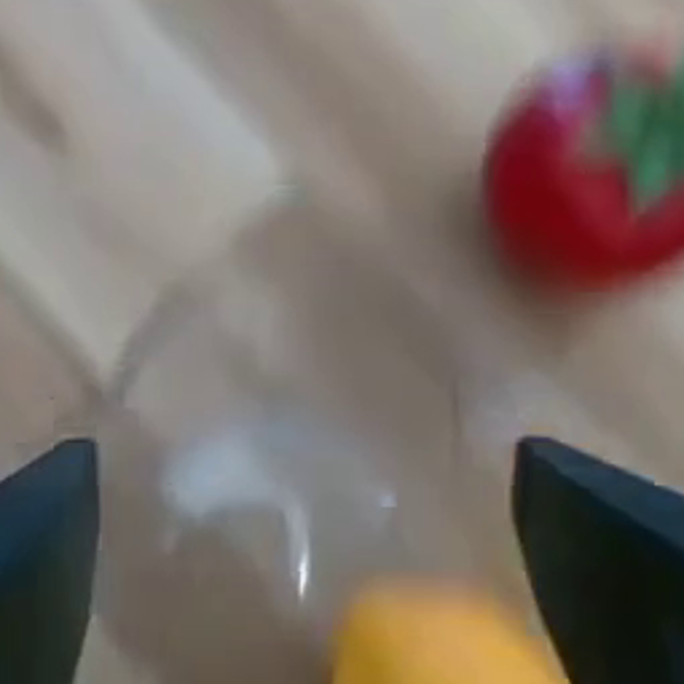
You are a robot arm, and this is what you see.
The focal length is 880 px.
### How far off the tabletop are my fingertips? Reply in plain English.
The tool tip's height over the tabletop is 14.7 centimetres.

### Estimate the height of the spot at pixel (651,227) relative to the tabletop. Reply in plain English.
Relative to the tabletop, the height of the spot at pixel (651,227) is 4.9 centimetres.

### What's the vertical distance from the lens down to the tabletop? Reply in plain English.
The camera is 25.8 centimetres above the tabletop.

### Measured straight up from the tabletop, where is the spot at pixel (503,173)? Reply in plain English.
Measured up from the tabletop, the spot at pixel (503,173) is at 3.8 centimetres.

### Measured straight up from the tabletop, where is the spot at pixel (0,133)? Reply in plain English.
The spot at pixel (0,133) is 0.0 centimetres above the tabletop.

